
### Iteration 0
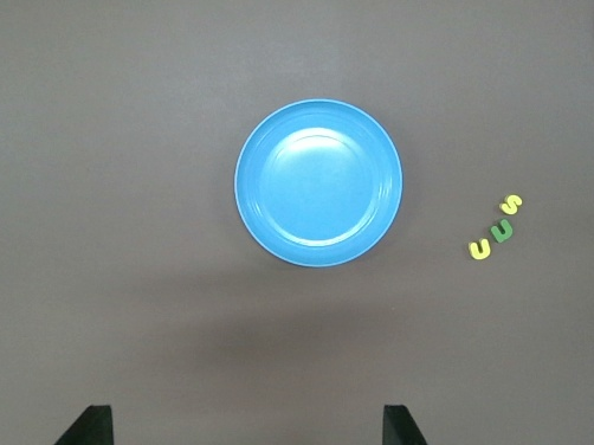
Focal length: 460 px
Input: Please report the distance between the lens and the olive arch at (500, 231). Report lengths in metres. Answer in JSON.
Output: {"value_m": 0.586}

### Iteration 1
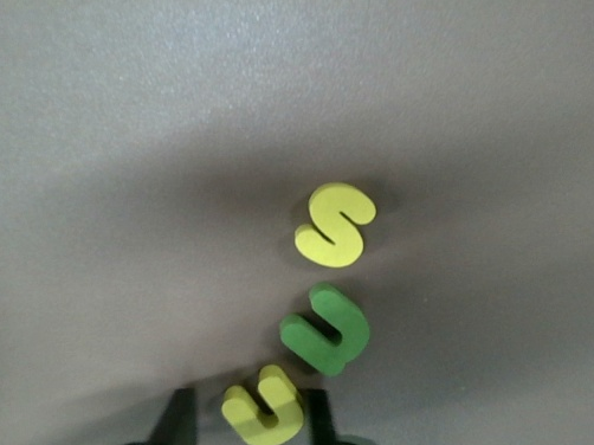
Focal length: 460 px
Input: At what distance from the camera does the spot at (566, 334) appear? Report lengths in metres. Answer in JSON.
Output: {"value_m": 0.156}

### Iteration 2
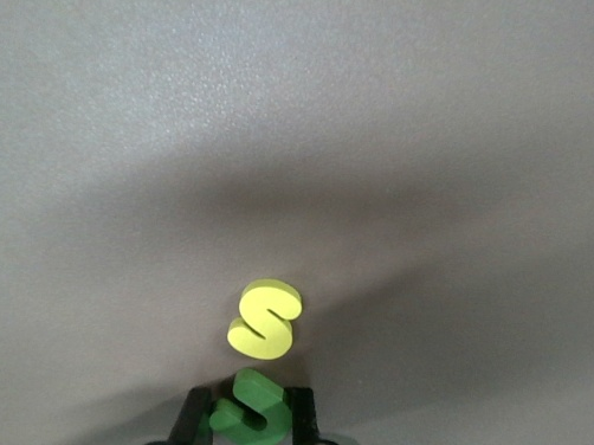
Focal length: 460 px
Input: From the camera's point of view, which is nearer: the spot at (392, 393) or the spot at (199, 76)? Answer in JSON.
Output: {"value": "spot at (199, 76)"}

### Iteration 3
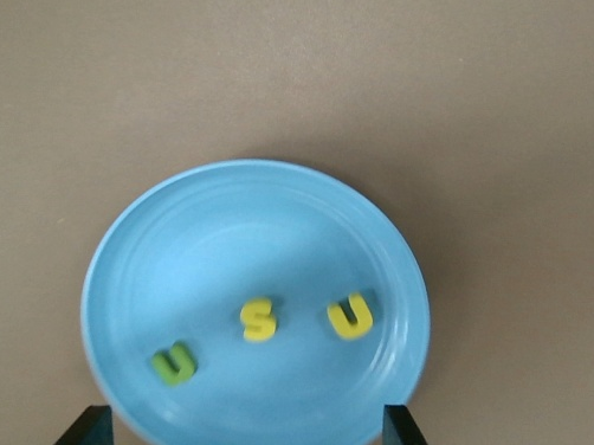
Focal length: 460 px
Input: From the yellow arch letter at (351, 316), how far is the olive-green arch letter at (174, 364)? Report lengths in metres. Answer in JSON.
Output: {"value_m": 0.116}
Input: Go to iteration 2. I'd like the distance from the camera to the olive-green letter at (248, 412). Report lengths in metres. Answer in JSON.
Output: {"value_m": 0.152}
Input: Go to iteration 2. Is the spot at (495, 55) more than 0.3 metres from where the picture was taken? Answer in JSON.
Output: {"value": false}
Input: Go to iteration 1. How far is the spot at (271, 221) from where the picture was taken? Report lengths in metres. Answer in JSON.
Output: {"value_m": 0.142}
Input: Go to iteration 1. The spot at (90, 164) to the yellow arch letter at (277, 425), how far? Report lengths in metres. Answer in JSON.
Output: {"value_m": 0.103}
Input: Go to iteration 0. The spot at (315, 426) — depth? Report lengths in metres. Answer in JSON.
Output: {"value_m": 0.606}
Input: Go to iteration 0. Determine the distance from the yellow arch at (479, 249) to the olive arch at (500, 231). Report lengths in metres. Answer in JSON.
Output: {"value_m": 0.034}
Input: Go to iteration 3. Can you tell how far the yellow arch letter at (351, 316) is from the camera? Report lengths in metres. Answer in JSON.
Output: {"value_m": 0.275}
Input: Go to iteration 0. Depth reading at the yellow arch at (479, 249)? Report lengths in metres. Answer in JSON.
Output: {"value_m": 0.589}
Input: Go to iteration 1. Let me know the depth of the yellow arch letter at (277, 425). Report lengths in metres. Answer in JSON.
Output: {"value_m": 0.151}
